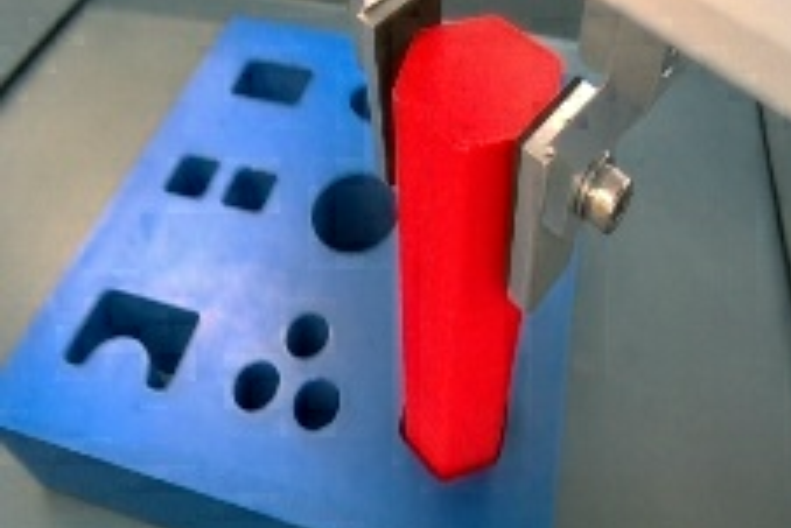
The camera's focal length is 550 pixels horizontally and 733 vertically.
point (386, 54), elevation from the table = 17 centimetres.
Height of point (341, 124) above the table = 5 centimetres.
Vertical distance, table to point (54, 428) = 5 centimetres.
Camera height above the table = 24 centimetres.
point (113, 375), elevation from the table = 5 centimetres.
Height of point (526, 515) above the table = 5 centimetres.
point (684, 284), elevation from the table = 0 centimetres.
